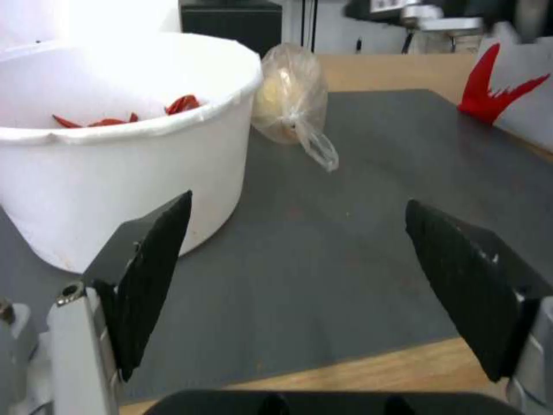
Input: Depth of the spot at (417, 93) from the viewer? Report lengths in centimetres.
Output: 52.3 cm
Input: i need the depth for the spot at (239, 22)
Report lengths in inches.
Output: 22.0 in
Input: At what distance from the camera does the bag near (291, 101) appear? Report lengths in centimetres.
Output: 34.9 cm
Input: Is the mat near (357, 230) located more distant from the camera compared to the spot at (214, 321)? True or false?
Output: true
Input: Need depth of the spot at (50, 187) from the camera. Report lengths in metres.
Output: 0.170 m
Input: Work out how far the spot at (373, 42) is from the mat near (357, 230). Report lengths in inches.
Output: 130.9 in
